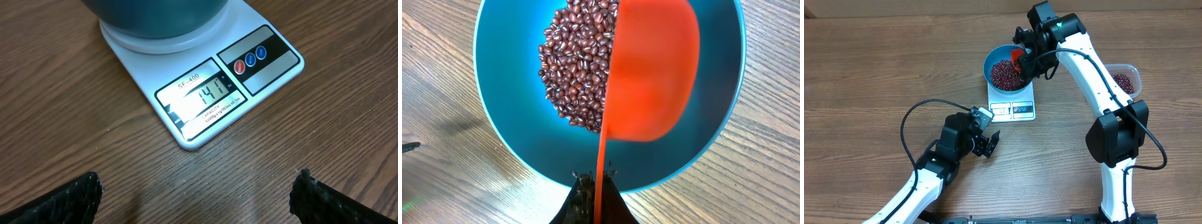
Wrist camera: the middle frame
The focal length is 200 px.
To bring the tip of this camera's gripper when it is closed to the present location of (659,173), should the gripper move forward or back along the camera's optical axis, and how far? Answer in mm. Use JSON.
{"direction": "forward", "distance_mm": 30}

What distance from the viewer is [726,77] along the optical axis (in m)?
0.11

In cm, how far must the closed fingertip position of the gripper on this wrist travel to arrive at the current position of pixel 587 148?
8.3

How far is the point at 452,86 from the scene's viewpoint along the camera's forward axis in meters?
0.28

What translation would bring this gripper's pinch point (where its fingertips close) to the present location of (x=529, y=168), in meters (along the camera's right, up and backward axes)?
(-0.049, -0.005, -0.049)

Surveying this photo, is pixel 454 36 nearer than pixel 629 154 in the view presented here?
No

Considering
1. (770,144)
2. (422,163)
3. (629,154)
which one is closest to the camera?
(629,154)

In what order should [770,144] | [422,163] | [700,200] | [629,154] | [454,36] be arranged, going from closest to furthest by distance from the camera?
[629,154] → [770,144] → [700,200] → [454,36] → [422,163]

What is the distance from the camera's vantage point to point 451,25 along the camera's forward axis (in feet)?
0.86

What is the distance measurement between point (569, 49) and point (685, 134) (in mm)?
111

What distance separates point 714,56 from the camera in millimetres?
121

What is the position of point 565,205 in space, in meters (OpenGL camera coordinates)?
(-0.011, -0.030, -0.065)

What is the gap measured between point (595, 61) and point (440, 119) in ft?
0.88

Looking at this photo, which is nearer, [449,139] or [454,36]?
[454,36]

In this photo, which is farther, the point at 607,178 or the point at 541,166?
the point at 541,166

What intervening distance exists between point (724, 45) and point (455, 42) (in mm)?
306

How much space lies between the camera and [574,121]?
0.620 ft

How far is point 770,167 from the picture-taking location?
19.6 cm

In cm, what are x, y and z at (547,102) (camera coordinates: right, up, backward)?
(-4.9, 0.8, -18.8)

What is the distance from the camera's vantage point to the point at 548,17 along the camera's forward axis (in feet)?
0.57

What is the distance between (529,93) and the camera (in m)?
0.18

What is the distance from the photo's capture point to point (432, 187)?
321mm

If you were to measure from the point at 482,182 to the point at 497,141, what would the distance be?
75 mm

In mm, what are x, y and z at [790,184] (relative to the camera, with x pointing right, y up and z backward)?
(185, -71, -195)

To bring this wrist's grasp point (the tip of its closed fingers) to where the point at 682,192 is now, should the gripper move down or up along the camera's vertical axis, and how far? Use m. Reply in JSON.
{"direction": "down", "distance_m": 0.055}

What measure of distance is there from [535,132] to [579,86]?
2.08 inches

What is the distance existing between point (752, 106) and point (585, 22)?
0.17 m
